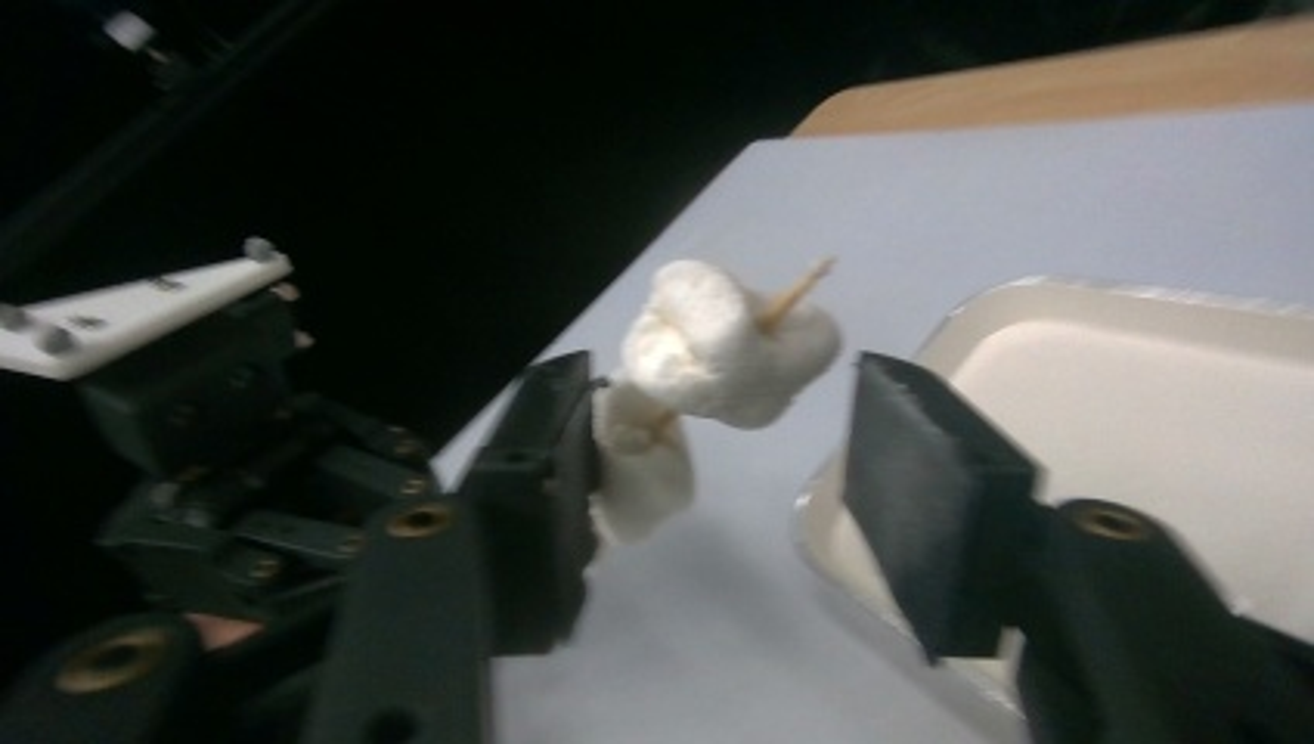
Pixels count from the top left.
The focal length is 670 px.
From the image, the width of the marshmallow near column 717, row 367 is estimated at 25 millimeters.
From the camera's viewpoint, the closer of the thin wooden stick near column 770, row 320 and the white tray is the thin wooden stick.
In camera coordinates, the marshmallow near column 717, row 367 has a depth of 87 millimeters.
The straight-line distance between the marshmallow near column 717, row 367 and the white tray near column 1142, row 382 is 218 millimeters.
